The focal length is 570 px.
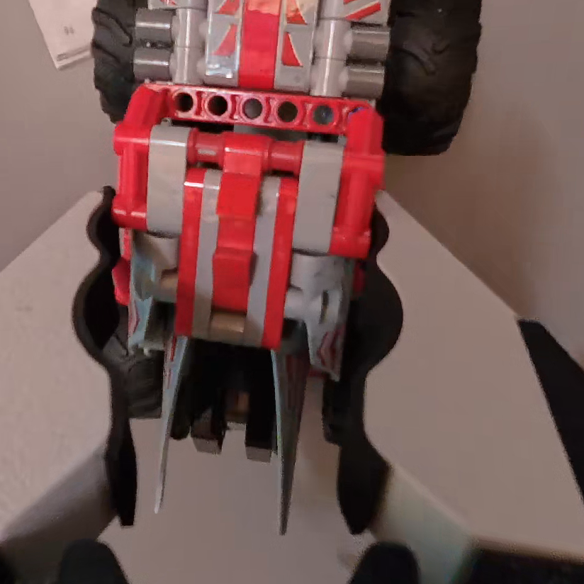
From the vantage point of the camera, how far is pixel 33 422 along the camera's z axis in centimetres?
7.4

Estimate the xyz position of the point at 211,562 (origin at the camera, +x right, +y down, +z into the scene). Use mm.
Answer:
(-44, 139, 304)

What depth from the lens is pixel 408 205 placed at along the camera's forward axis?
0.236 m

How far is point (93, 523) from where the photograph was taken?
0.234 ft

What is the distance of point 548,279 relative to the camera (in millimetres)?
247

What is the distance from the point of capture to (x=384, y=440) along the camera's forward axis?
0.249ft

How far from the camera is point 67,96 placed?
0.716ft

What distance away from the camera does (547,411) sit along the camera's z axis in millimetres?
82

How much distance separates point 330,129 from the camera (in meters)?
0.125

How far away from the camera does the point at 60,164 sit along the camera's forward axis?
228mm
